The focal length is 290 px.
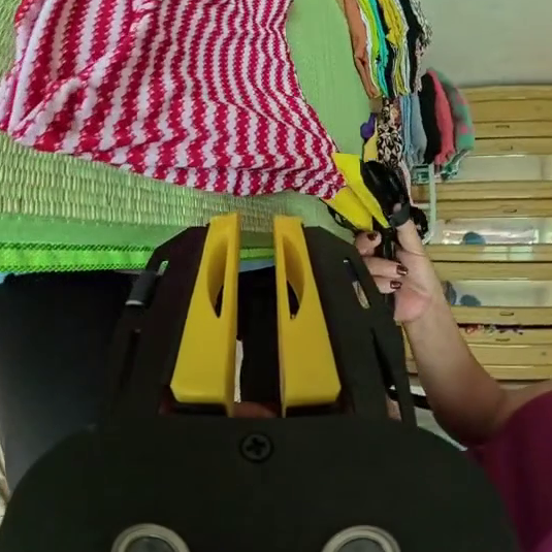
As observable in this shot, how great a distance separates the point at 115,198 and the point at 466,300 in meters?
2.29

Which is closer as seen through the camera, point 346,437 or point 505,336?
point 346,437

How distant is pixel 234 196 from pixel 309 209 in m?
0.21

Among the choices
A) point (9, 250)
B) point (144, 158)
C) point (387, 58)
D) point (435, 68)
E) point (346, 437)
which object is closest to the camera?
point (346, 437)

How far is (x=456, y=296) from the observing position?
1.93 metres

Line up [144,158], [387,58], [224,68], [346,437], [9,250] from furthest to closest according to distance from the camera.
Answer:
[387,58] > [224,68] > [144,158] > [9,250] > [346,437]

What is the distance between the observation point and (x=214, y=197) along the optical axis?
298 millimetres

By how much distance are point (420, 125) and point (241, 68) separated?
5.050 ft

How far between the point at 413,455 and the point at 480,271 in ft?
7.58

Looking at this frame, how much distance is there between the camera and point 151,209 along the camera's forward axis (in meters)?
0.23

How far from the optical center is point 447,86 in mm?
1332

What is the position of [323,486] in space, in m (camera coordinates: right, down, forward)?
(0.009, 0.041, 0.048)

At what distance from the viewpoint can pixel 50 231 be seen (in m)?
0.16

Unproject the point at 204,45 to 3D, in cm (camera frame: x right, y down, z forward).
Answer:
(-7.4, -24.0, 23.8)

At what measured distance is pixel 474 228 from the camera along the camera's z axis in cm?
183.2

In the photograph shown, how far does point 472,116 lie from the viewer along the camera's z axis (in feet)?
5.50

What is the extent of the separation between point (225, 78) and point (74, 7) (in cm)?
17.7

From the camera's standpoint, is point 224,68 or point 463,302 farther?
point 463,302

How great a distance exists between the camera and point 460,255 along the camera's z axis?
6.242ft

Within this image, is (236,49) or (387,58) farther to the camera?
(387,58)

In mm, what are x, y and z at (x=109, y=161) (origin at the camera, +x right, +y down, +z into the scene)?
(-125, -83, 184)

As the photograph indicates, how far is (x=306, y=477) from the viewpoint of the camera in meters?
0.05

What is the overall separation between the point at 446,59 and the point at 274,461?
7.521 ft
